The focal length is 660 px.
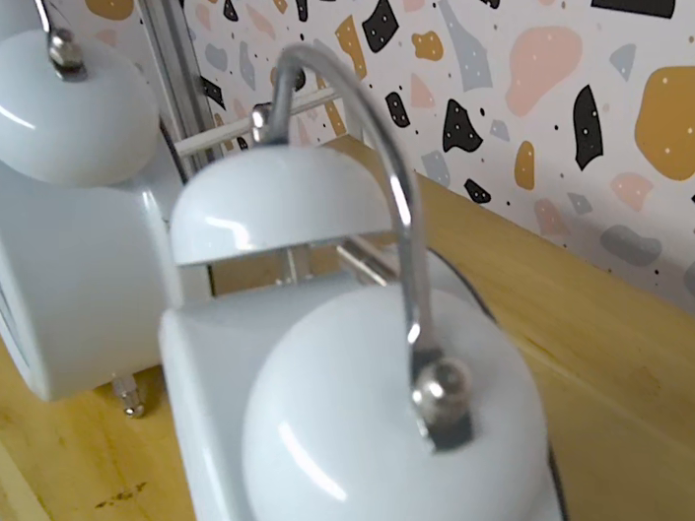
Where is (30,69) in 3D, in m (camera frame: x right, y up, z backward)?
(-0.064, 0.036, -0.163)

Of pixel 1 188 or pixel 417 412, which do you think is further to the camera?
pixel 1 188

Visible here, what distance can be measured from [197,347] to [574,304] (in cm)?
16.2

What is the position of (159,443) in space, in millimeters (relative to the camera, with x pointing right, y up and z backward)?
(-54, -52, -208)

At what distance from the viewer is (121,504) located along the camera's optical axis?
7.56 inches

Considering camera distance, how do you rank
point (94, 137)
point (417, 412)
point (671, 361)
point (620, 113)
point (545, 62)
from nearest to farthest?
point (417, 412)
point (94, 137)
point (671, 361)
point (620, 113)
point (545, 62)

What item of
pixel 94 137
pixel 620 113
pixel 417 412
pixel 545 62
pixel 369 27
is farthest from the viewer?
pixel 369 27

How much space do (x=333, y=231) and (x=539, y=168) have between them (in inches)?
14.84

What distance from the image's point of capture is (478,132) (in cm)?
49.4

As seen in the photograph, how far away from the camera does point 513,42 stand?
1.429 feet

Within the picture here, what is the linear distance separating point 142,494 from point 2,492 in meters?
0.040

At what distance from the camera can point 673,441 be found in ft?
0.570

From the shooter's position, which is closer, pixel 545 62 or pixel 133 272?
pixel 133 272

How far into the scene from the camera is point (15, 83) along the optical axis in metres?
0.162

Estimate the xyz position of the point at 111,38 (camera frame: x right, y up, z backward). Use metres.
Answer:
(-0.230, 0.206, -0.778)

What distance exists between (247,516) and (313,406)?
0.67 inches

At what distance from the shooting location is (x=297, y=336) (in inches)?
3.41

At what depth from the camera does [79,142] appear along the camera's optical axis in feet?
0.538

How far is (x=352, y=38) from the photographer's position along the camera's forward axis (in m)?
0.568

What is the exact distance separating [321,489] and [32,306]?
12.0 centimetres

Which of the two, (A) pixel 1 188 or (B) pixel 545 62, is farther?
(B) pixel 545 62

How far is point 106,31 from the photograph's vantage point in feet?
2.539

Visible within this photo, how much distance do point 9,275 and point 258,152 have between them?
0.083m
